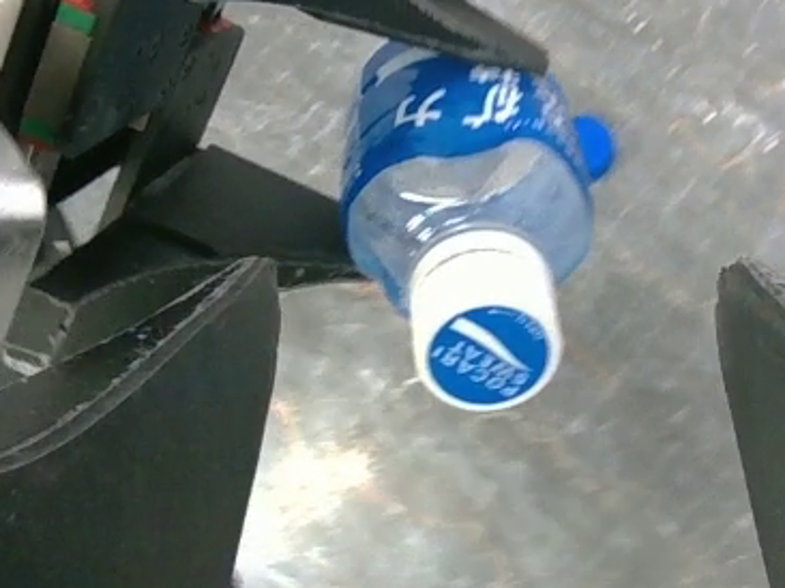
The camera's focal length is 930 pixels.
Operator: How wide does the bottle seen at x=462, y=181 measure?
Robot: It's about 59 millimeters across.
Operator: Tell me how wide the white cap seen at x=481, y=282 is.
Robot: Just about 29 millimeters.
